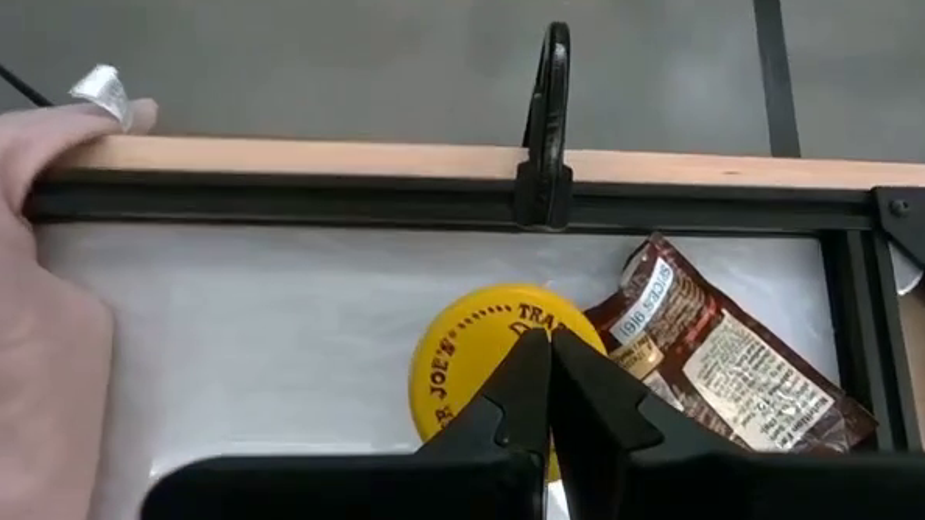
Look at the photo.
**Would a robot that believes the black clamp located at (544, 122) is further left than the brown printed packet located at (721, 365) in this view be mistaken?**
no

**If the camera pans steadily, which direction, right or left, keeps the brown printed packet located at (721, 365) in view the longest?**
right

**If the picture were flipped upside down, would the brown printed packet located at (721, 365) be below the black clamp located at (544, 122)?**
no

